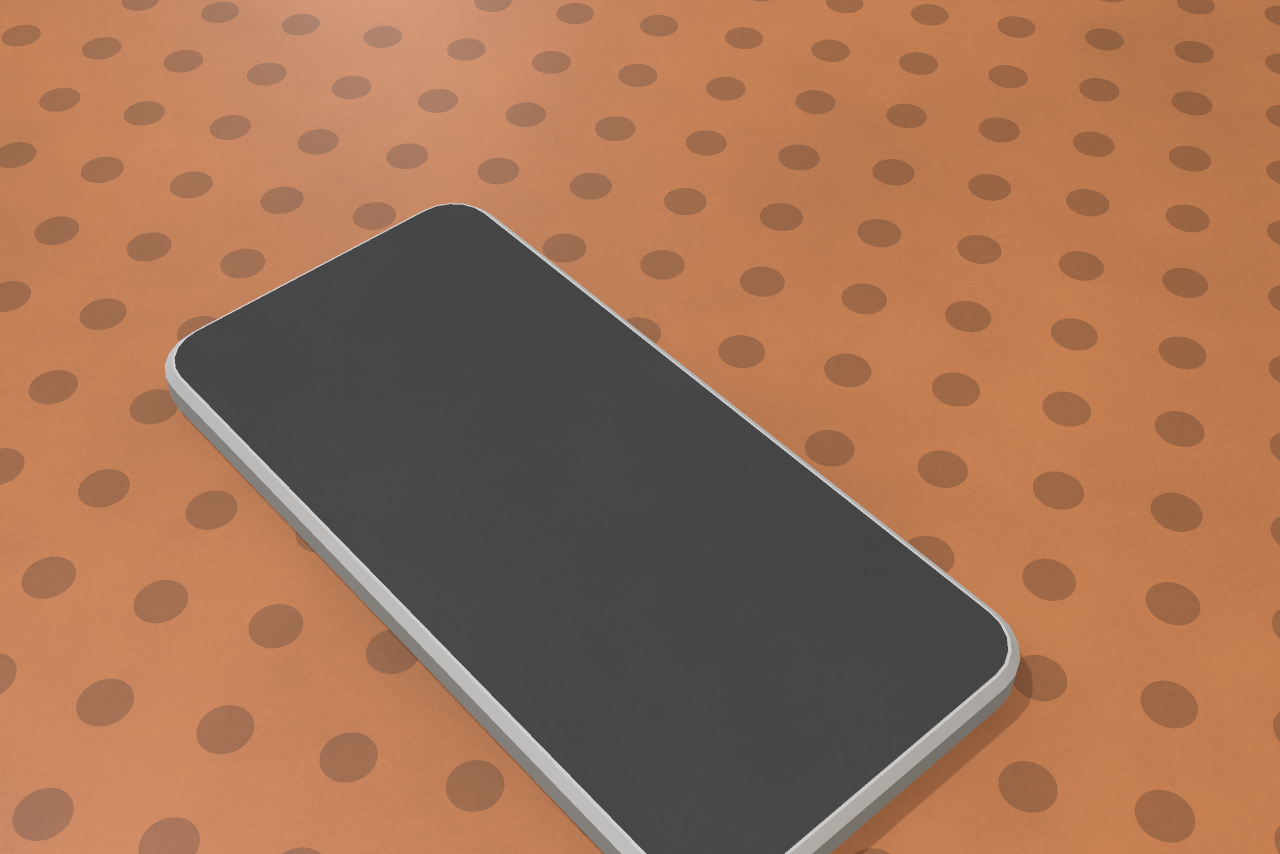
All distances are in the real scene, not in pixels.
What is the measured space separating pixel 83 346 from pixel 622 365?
0.325 feet

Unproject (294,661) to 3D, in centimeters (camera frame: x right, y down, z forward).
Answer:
(-5.3, 3.6, 25.4)

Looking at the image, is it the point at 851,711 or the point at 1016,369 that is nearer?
the point at 851,711

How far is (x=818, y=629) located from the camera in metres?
0.249

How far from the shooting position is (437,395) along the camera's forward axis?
281 mm

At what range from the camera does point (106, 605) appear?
26.1cm

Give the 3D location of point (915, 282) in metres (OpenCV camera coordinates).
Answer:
(0.052, -0.027, 0.314)

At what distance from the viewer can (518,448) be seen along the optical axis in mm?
273

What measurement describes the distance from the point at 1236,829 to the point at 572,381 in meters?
0.126

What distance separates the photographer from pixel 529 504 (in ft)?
0.870

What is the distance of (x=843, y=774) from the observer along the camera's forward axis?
232 millimetres

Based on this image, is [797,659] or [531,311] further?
[531,311]

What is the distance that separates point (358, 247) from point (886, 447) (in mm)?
104

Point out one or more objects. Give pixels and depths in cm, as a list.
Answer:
- phone (594, 545): 26.0 cm

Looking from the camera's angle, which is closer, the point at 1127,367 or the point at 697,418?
the point at 697,418

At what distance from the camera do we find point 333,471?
0.885 feet

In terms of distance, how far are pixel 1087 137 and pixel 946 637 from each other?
0.462 feet

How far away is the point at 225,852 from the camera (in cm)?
23.2
